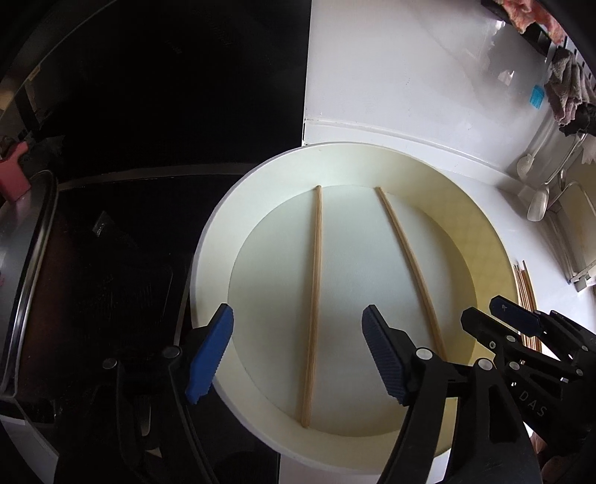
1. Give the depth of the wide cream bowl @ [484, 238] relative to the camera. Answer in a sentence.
The depth of the wide cream bowl @ [484, 238] is 0.183 m.
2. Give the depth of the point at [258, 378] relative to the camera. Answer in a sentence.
The depth of the point at [258, 378] is 0.141 m.
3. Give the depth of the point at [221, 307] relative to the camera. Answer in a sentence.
The depth of the point at [221, 307] is 0.105 m.
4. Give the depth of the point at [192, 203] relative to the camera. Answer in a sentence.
The depth of the point at [192, 203] is 0.251 m.
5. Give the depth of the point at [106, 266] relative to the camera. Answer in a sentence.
The depth of the point at [106, 266] is 0.188 m.
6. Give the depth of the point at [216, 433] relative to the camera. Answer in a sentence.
The depth of the point at [216, 433] is 0.133 m.
